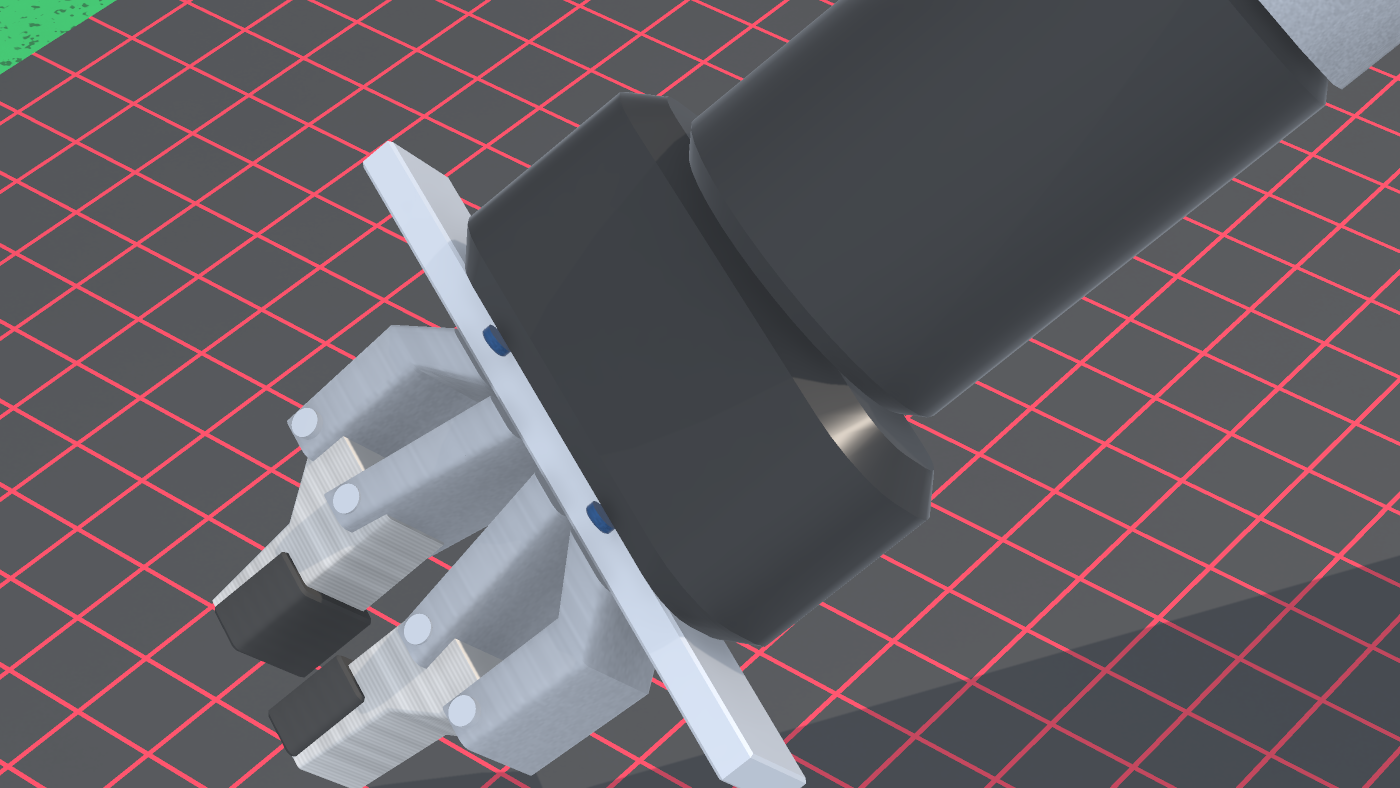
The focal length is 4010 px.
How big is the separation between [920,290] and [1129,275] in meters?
0.290

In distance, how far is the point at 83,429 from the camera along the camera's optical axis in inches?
31.14

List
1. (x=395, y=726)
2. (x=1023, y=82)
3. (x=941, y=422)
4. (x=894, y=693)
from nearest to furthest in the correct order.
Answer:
(x=1023, y=82) < (x=395, y=726) < (x=894, y=693) < (x=941, y=422)

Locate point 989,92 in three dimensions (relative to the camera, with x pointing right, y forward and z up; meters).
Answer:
(0.039, 0.537, 0.040)

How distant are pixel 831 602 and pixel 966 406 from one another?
0.208 ft

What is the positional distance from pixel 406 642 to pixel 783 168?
0.291 ft

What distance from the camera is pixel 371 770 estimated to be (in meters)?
0.587

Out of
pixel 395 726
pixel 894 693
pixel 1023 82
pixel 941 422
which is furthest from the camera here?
pixel 941 422

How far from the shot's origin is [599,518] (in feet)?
1.834

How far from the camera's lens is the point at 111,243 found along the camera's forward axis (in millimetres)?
837

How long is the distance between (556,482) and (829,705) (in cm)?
17.2

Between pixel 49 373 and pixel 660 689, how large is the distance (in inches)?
6.03

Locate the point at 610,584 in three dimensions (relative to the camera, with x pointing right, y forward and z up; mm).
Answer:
(-13, 561, -27)

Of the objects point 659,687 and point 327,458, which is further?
point 659,687

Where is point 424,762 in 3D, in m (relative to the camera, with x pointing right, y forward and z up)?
(-0.050, 0.720, -0.066)

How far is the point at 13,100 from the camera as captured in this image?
876 mm

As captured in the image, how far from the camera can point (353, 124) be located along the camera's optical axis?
868mm

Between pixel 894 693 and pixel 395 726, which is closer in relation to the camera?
pixel 395 726

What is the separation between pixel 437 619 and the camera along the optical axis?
22.44 inches

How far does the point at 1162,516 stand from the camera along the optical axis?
2.528 ft

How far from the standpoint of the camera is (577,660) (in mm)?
559

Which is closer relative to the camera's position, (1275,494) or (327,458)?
(327,458)

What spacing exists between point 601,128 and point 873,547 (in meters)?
0.074
